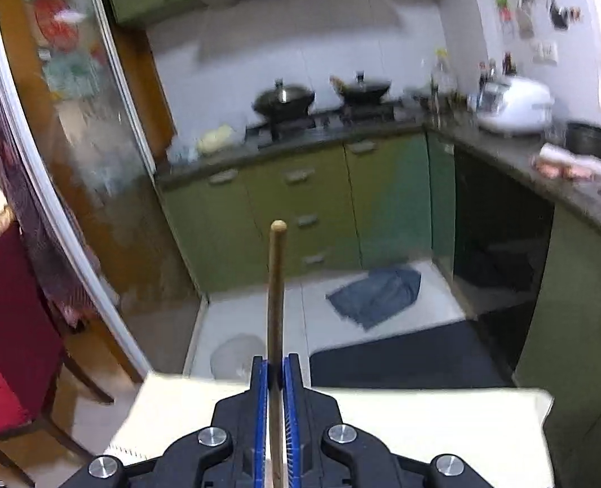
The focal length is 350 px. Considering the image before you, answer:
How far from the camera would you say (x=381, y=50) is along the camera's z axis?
1808 millimetres

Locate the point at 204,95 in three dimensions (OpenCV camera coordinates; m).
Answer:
(-0.542, -0.890, 1.866)

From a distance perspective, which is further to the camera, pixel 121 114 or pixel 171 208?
pixel 171 208

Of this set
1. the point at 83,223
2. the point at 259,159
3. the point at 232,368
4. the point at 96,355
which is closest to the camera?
the point at 83,223

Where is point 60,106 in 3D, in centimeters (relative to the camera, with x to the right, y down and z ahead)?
(-78.2, -49.3, 89.6)

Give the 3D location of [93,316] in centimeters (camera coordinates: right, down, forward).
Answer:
(-80.9, 27.0, 116.6)

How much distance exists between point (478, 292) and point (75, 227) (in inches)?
59.67

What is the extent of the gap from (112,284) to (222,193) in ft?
2.322

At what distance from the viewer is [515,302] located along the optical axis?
39.64 inches

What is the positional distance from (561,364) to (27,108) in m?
1.702

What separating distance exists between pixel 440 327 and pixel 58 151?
164.5cm

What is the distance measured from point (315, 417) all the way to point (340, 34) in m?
2.117

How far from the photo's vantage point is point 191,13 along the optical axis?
162.5 cm

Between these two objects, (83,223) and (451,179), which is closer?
(83,223)

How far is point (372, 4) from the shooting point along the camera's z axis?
1.670 meters

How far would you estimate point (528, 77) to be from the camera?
125.5 centimetres

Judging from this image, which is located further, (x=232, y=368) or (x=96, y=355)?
(x=96, y=355)

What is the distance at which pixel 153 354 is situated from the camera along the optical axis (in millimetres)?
1216

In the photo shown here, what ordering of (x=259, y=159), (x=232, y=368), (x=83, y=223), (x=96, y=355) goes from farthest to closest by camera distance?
(x=96, y=355) → (x=259, y=159) → (x=232, y=368) → (x=83, y=223)

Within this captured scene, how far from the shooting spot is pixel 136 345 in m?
1.077

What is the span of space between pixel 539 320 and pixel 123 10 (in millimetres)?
2112

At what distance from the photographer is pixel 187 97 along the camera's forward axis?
186.0 cm

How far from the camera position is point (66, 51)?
0.927 m
